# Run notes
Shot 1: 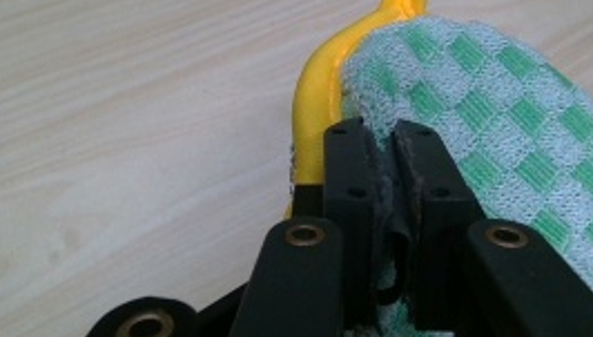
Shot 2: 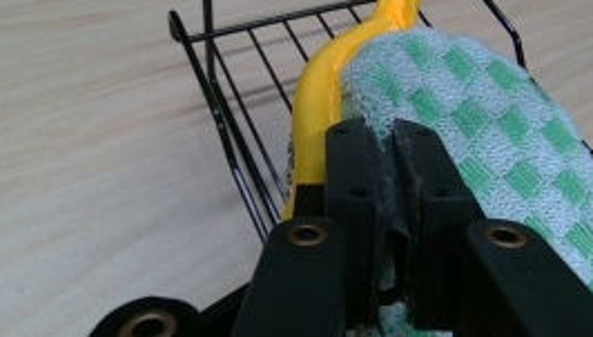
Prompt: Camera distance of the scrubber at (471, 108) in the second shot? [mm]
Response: 132 millimeters or so.

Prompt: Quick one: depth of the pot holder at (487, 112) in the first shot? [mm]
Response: The camera is 129 millimeters from the pot holder at (487, 112) in the first shot.

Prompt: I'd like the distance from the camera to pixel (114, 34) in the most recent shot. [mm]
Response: I'd estimate 253 millimeters.

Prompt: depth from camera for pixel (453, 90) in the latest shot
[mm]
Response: Approximately 134 millimeters.

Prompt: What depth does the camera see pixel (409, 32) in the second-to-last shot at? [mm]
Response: It's about 141 millimeters away.

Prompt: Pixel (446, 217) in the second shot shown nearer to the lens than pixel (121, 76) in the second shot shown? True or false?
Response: true

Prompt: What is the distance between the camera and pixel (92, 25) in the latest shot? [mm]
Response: Pixel (92, 25) in the latest shot sits about 254 millimeters away.

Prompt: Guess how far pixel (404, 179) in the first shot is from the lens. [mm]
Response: Pixel (404, 179) in the first shot sits about 93 millimeters away.

